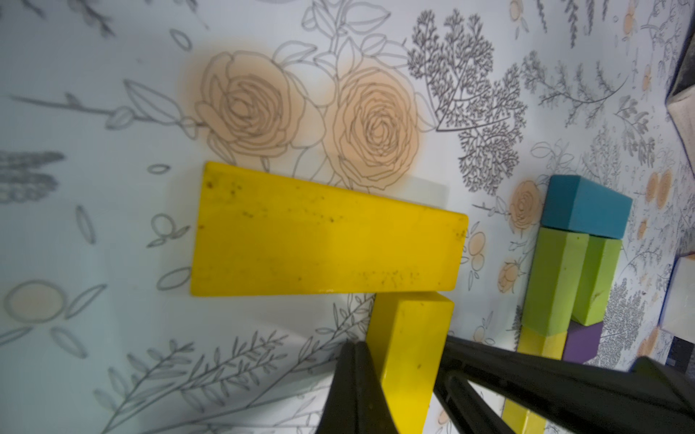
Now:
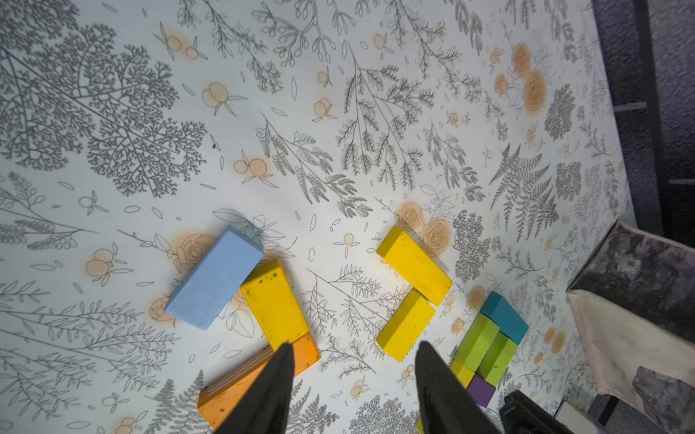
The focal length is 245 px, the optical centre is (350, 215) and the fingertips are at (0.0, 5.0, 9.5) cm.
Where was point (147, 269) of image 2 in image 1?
out of view
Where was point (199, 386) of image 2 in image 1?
out of view
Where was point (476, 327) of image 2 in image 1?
[548, 258]
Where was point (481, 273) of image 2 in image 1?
[521, 153]
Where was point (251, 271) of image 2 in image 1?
out of view
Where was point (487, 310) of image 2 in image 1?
[558, 219]
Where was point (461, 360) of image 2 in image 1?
[540, 325]
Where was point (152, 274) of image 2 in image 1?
out of view
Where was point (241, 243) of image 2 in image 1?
out of view
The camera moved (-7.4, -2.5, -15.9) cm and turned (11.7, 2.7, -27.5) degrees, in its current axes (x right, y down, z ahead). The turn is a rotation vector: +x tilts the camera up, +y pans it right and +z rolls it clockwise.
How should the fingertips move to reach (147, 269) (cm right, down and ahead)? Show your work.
Same point in image 1: out of view, so can't triangulate
Estimated depth ≈ 15.4 cm
Right of the camera ≈ -12.8 cm
Down from the camera ≈ 3.2 cm
From the fingertips = (right, down, depth) - fingertips = (-12.8, 3.2, 15.4) - (0.0, 5.0, 9.5) = (-12.8, -1.8, 5.9) cm
Between the fingers? no
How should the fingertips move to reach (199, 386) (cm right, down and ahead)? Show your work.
Same point in image 1: out of view, so can't triangulate
Estimated depth ≈ 18.1 cm
Right of the camera ≈ -11.2 cm
Down from the camera ≈ 11.9 cm
From the fingertips = (right, down, depth) - fingertips = (-11.2, 11.9, 18.1) - (0.0, 5.0, 9.5) = (-11.2, 6.9, 8.6) cm
Between the fingers? no
